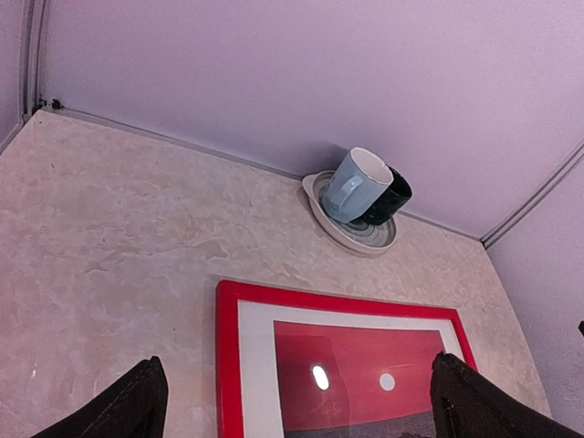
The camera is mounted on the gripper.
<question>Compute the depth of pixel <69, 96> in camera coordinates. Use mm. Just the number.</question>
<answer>423</answer>
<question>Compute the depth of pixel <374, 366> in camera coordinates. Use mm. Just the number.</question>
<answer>386</answer>
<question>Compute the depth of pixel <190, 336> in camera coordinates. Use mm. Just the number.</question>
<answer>312</answer>
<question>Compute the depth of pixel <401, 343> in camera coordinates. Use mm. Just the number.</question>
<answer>433</answer>
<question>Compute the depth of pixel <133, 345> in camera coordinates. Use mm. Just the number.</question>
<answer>274</answer>
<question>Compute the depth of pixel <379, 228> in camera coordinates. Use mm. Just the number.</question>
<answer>590</answer>
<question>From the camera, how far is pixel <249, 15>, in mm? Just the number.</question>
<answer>389</answer>
